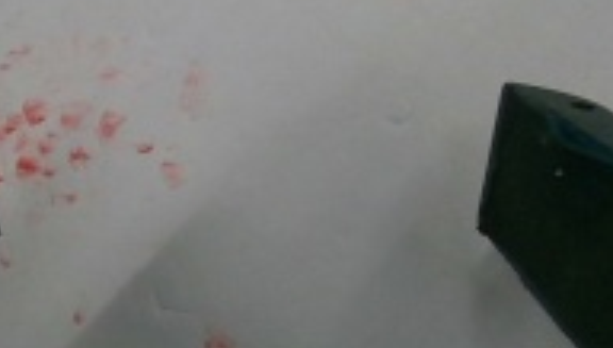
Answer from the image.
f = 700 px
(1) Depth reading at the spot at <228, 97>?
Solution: 12.9 cm
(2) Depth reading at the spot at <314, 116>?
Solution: 12.6 cm
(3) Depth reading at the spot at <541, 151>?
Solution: 9.0 cm
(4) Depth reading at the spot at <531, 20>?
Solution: 13.0 cm
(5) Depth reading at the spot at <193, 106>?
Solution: 12.9 cm
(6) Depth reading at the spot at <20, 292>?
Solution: 11.6 cm
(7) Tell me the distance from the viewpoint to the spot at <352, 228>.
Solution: 11.7 cm
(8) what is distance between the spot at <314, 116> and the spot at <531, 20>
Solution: 4.2 cm
